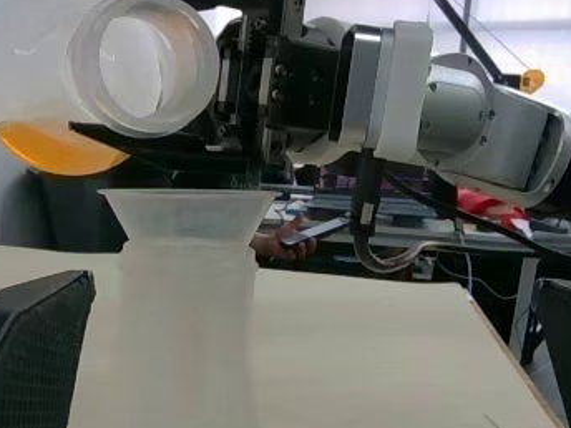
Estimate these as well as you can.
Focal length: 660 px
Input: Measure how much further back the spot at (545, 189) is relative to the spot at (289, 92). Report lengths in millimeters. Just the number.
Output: 63
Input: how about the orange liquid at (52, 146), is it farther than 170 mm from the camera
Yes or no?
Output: yes
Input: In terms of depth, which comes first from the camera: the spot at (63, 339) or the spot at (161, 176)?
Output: spot at (63, 339)
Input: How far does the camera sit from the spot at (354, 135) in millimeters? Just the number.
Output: 279
